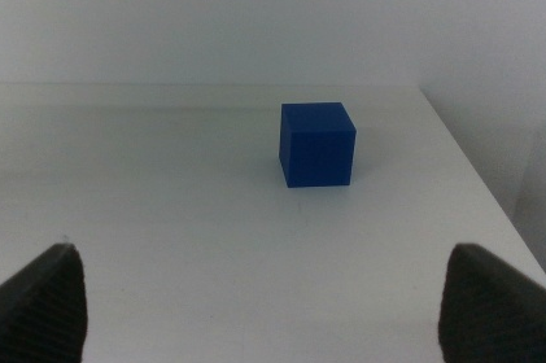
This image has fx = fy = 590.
- The blue cube right of the gripper?
- Yes.
- How far ahead along the tool axis is the blue cube from the TCP? Round it.
- 32 cm.
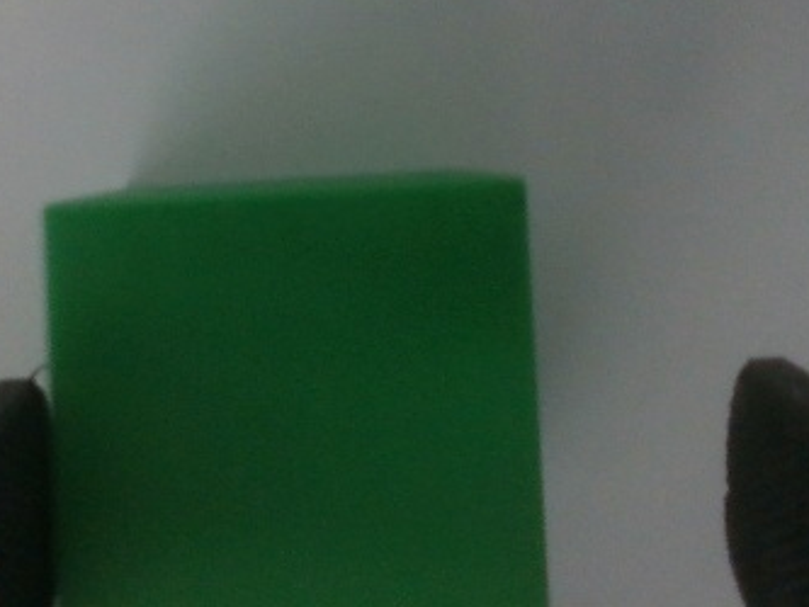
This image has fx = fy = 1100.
- The green cube right of the gripper?
- No.
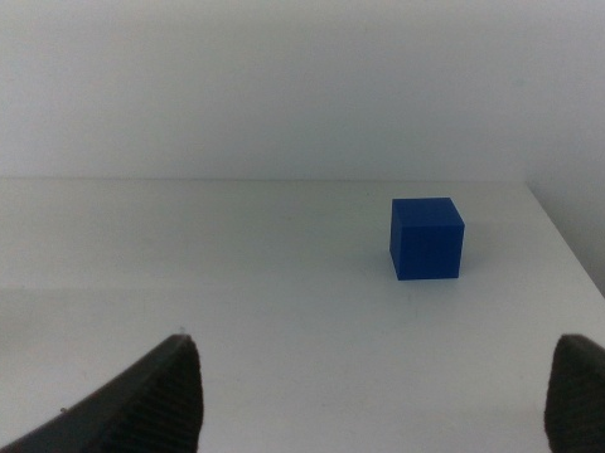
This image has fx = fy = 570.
- The blue cube right of the gripper?
- Yes.
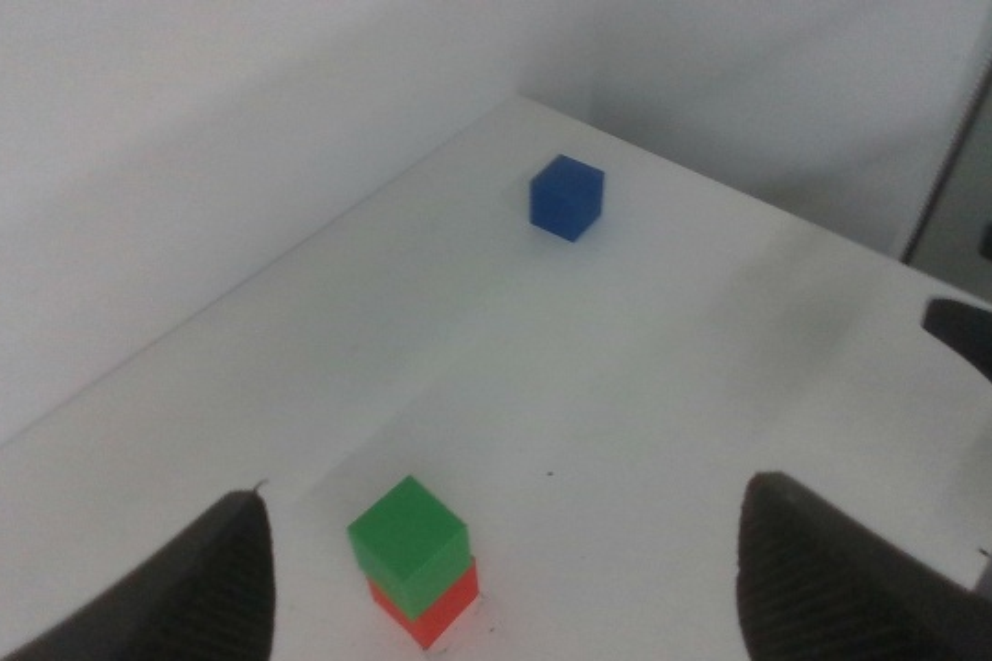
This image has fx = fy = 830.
- The green cube right of the gripper?
- No.
